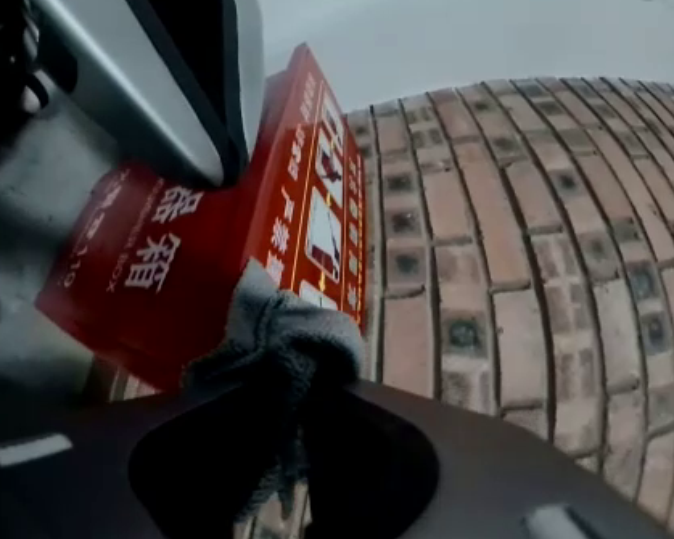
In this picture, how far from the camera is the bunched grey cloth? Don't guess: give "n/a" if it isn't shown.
Approx. 10.1 cm.
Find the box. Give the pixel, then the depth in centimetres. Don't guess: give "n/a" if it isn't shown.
<168, 250>, 14.3 cm
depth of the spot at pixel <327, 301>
Approx. 18.5 cm.
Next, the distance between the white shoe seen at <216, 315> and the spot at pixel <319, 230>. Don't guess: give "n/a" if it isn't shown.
n/a
